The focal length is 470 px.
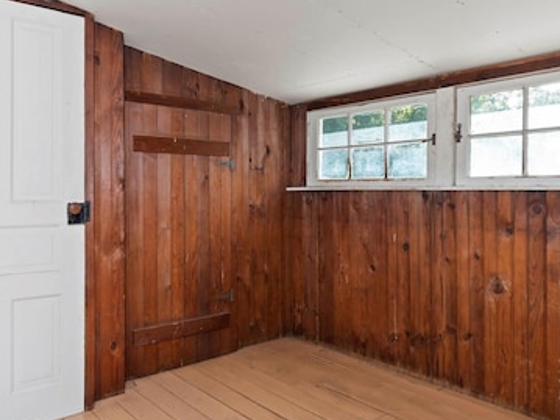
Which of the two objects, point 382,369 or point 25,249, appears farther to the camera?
point 382,369

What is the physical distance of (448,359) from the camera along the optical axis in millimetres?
2954

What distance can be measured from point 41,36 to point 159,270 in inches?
60.5

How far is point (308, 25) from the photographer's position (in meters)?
2.38

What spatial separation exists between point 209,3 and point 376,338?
2364mm

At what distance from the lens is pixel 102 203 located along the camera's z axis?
2.50 m

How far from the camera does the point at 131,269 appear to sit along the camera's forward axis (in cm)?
282

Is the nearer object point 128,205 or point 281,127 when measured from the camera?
point 128,205

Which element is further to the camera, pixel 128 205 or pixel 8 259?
pixel 128 205

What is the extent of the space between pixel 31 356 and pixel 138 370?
788 millimetres

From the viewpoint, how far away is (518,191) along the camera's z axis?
2648mm

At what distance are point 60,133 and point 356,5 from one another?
1.56 meters

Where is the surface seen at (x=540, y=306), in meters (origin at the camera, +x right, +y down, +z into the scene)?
(1.29, 0.49, 2.61)

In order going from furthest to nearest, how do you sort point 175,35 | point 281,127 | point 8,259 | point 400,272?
point 281,127 → point 400,272 → point 175,35 → point 8,259

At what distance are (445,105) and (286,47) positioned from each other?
101 centimetres

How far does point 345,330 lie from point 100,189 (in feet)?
6.61

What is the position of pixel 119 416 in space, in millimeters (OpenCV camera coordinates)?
(-840, 1074, 2372)

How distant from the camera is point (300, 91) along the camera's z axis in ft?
11.3

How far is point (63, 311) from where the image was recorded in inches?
91.2

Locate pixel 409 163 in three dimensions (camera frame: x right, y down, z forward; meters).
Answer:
(0.81, -0.30, 3.17)

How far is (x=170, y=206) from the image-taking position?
3.01 meters

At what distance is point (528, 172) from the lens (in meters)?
2.65

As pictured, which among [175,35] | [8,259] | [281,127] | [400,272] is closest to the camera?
[8,259]
